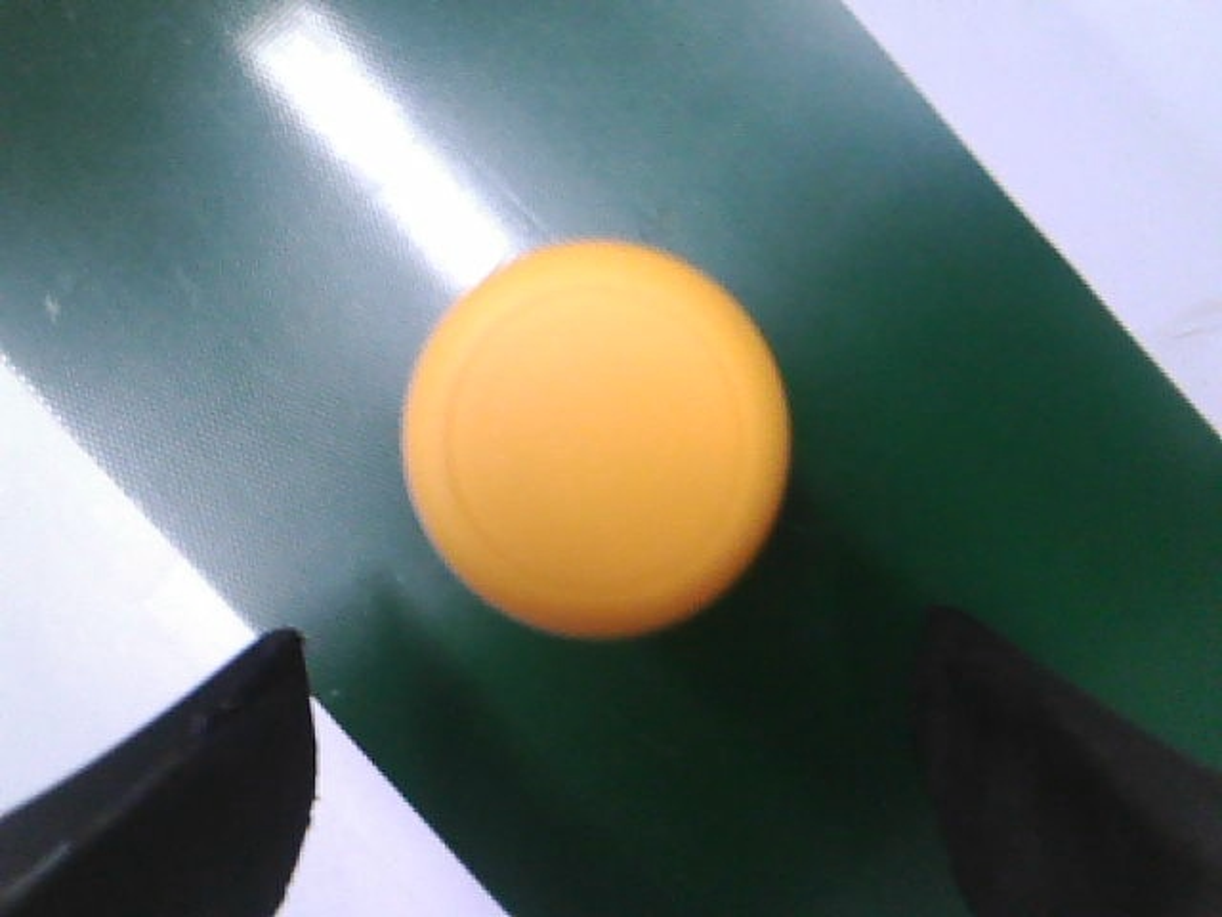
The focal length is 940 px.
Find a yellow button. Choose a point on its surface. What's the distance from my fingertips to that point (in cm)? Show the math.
Where the fingertips would meet: at (629, 694), depth ≈ 11.7 cm
Yellow button: at (596, 419), depth ≈ 10.9 cm
Ahead = object depth − fingertip depth = 10.9 − 11.7 = -0.8 cm
Right of the fingertips ≈ -0.4 cm
Down from the fingertips ≈ -3.4 cm
Distance = √(ahead² + right² + down²) = √((-0.8)² + (-0.4)² + (-3.4)²) = 3.5 cm
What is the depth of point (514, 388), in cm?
10.9
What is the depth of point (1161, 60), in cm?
23.5
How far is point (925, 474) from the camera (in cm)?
16.5
